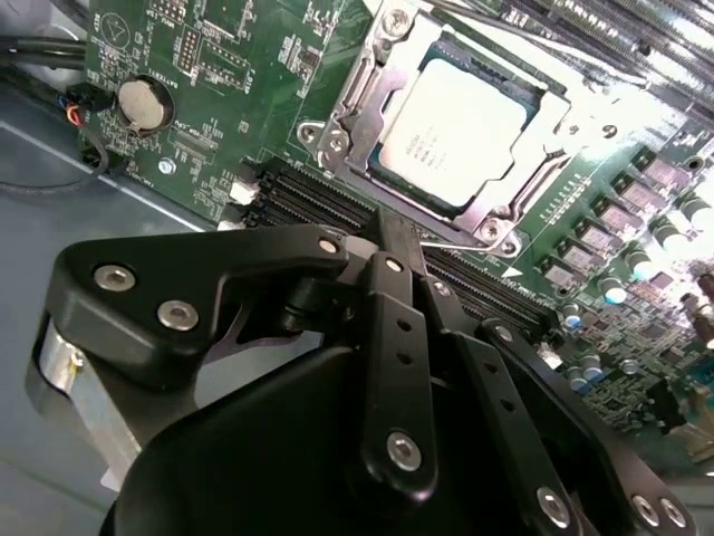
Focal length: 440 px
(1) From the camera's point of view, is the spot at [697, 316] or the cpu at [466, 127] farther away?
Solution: spot at [697, 316]
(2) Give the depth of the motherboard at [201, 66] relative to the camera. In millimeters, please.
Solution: 172
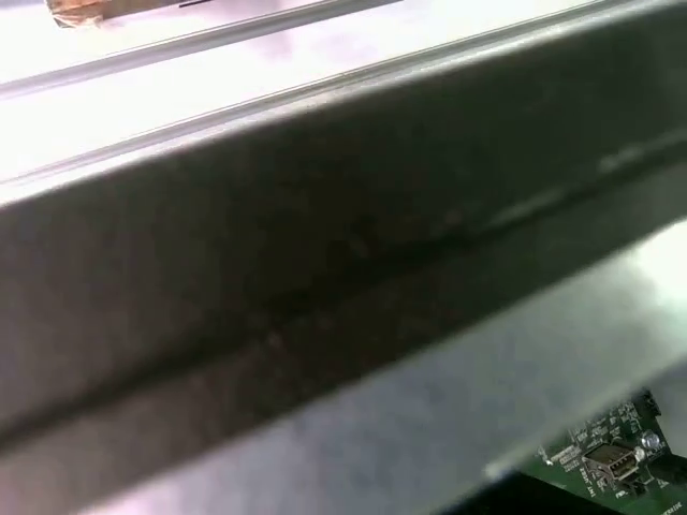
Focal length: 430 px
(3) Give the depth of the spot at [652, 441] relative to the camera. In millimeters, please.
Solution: 188
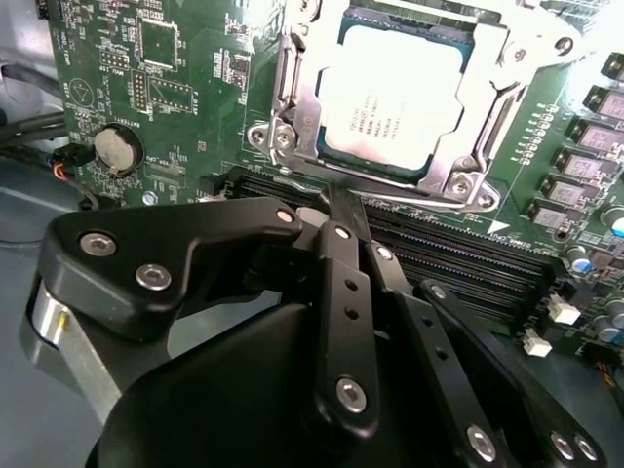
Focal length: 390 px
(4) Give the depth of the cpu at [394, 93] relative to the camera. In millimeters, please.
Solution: 131
